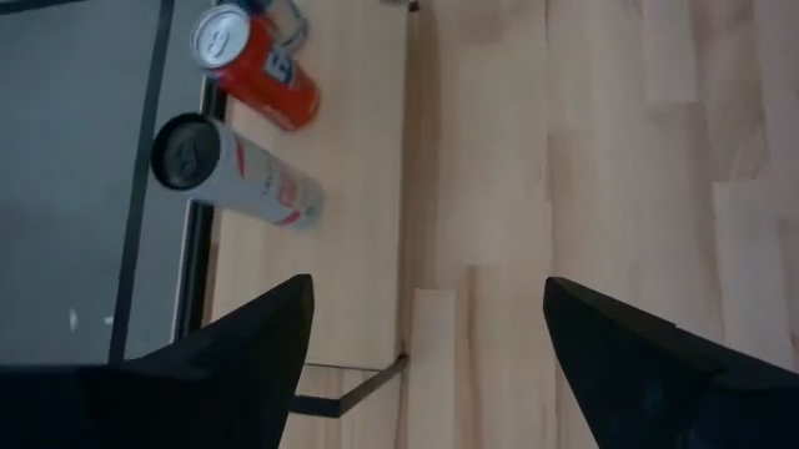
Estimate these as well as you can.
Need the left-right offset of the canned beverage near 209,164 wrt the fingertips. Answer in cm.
left by 14.0 centimeters
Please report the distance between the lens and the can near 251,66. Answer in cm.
approximately 32.5 centimeters
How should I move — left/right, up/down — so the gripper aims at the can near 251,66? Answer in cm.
left by 13.3 centimeters; up by 6.8 centimeters
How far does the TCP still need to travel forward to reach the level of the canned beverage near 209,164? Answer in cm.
approximately 17.0 centimeters
